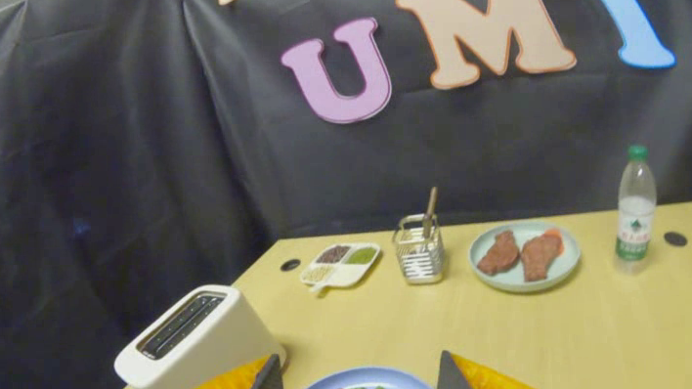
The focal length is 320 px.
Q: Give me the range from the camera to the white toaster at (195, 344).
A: Roughly 30.9 centimeters
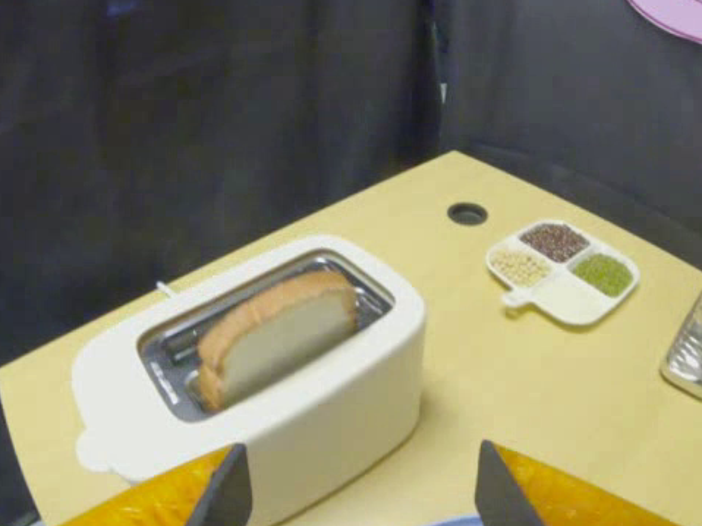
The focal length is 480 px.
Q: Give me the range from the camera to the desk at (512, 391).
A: Roughly 41.2 centimeters
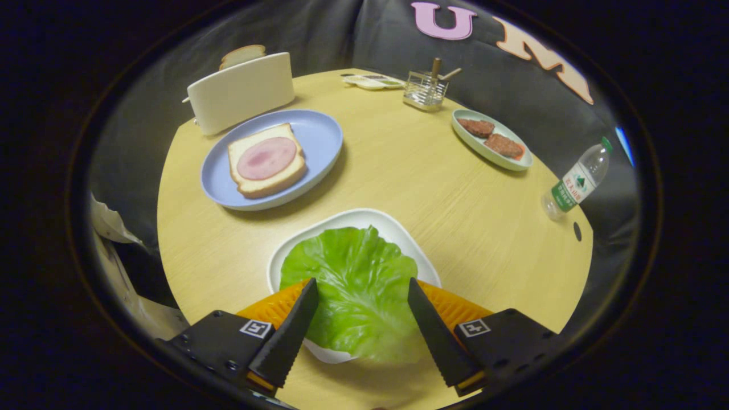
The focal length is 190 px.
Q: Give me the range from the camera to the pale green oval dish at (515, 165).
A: Roughly 25.0 centimeters
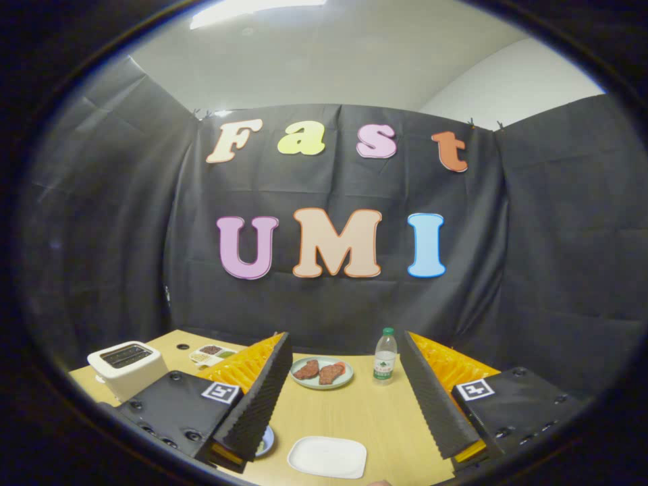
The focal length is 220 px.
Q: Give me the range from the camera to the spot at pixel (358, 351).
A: Roughly 85.3 centimeters
